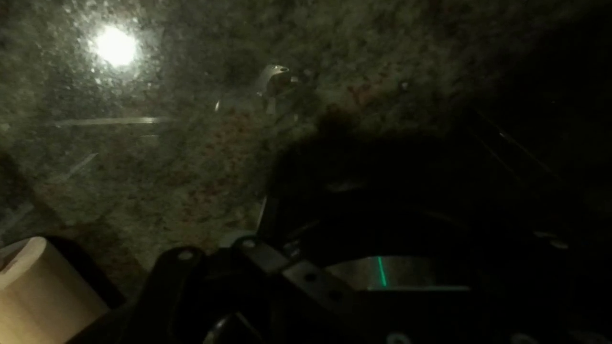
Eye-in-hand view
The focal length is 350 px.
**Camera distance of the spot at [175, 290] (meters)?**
0.091

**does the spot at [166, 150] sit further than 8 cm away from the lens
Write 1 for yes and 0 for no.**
1

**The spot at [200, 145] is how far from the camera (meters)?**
0.181

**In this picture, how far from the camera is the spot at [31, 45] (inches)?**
6.2

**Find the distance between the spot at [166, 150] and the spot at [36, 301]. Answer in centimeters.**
10.0

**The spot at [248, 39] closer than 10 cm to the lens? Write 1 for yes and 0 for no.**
0

